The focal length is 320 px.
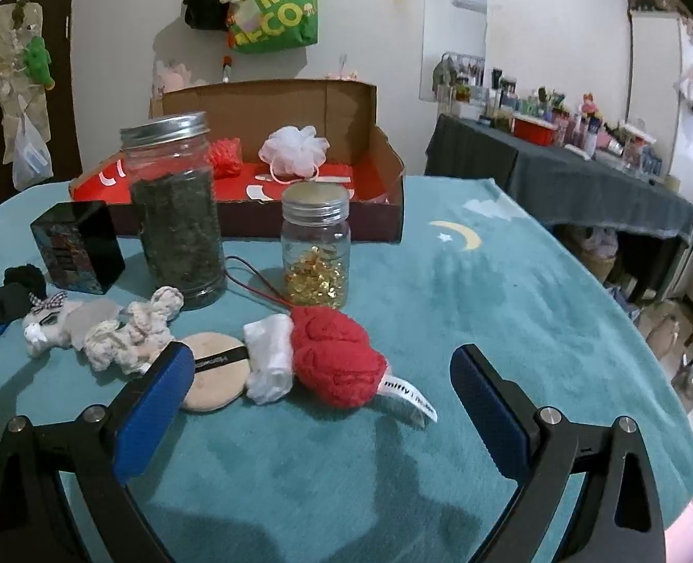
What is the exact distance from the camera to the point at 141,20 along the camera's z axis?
84.6 cm

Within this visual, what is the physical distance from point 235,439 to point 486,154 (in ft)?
3.091

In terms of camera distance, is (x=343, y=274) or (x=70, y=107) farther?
(x=70, y=107)

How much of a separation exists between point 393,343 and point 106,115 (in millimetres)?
1735

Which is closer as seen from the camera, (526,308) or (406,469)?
(406,469)

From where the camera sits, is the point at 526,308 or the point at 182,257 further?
the point at 526,308

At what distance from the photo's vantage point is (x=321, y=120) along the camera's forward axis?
0.453 metres

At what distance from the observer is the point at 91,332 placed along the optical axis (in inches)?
5.28

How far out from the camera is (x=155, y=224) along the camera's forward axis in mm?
163

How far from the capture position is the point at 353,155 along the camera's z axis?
0.486 metres

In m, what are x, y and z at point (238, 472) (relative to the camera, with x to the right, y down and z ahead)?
(-0.046, 0.086, 0.118)

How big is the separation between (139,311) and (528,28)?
170.4cm

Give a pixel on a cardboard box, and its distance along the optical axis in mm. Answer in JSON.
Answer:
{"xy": [323, 97], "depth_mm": 431}

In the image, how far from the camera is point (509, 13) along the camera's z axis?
2.965 feet

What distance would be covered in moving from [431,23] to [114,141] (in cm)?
160.6

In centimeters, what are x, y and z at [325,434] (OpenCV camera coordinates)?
(-0.9, 7.3, 14.0)

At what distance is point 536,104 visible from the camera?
41.59 inches

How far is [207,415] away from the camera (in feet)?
0.460
